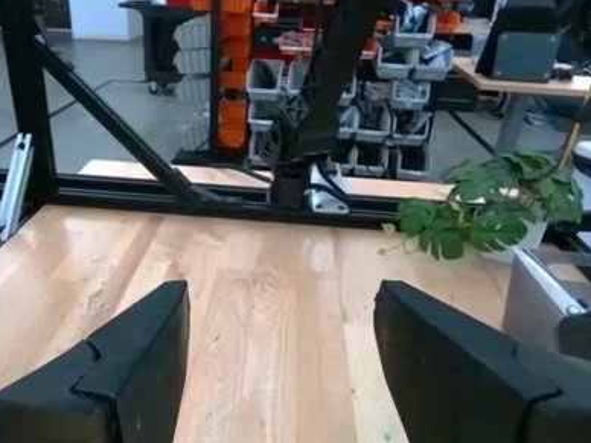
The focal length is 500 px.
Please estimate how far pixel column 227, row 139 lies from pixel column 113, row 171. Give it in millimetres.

Approximately 1962 mm

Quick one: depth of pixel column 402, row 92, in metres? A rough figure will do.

Approximately 2.35 m

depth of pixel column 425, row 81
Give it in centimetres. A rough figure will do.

Approximately 234 cm

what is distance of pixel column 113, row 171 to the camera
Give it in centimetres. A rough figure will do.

Approximately 79 cm

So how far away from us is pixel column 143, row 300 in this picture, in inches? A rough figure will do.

Approximately 4 in

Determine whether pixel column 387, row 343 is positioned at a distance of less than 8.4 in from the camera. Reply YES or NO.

YES

